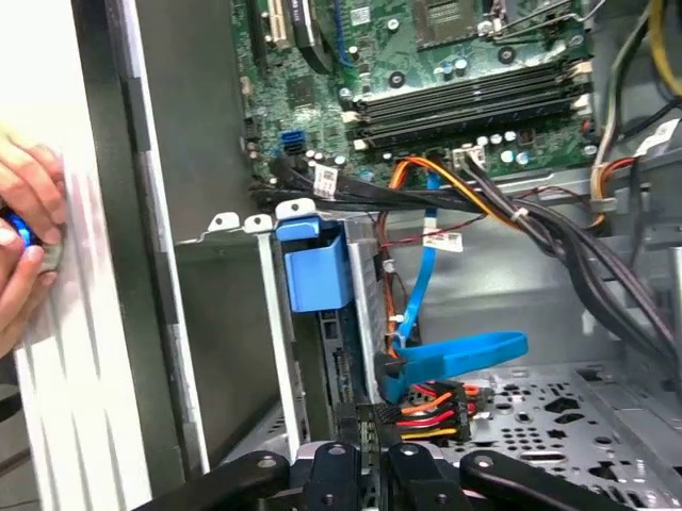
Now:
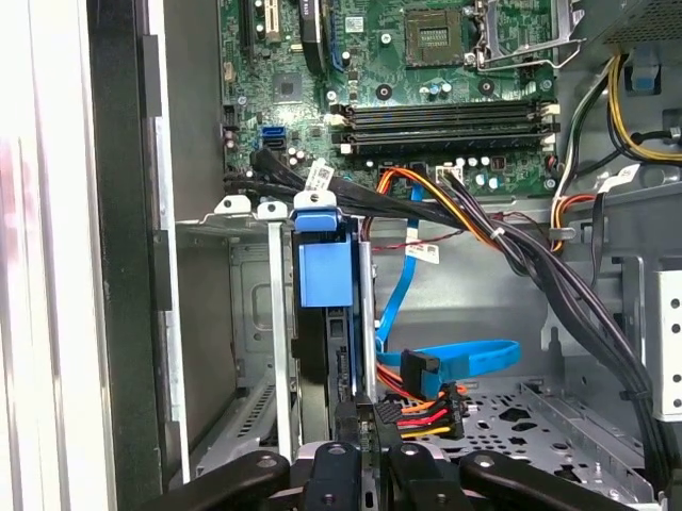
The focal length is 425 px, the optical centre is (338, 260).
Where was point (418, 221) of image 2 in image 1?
[436, 210]
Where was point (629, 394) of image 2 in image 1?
[671, 384]
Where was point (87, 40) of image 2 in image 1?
[83, 93]
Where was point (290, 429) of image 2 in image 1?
[298, 428]
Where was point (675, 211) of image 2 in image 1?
out of view
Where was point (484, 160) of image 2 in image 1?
[509, 135]
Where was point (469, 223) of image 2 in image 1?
[487, 206]
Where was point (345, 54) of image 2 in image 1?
[352, 49]
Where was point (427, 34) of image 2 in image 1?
[437, 11]
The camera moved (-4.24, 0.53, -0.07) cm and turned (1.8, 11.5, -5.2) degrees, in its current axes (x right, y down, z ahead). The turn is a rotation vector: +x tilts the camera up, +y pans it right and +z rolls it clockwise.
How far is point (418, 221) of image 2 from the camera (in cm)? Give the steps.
Match in image 1: (436, 210)
Lens distortion: small
Corrected for the turn = (436, 210) rotated by (-1.8, -11.5, 5.2) degrees = (352, 230)
Disparity in x = 352 - 418 = -66 px
Pixels from centre = 352 - 338 = 14 px
Depth = (focal length × move right - pixels from centre × move ahead) / disparity = (425 × (-4.24) - 14 × (-0.07)) / (-66) = (-1802 - (-0.98)) / (-66) = -1801.02 / (-66) = 27.3 cm
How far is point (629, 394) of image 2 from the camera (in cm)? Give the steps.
Match in image 1: (671, 384)
Lens distortion: small
Corrected for the turn = (671, 384) rotated by (-1.8, -11.5, 5.2) degrees = (542, 406)
Disparity in x = 542 - 629 = -87 px
Pixels from centre = 542 - 338 = 204 px
Depth = (focal length × move right - pixels from centre × move ahead) / disparity = (425 × (-4.24) - 204 × (-0.07)) / (-87) = (-1802 - (-14.28)) / (-87) = -1787.72 / (-87) = 20.5 cm
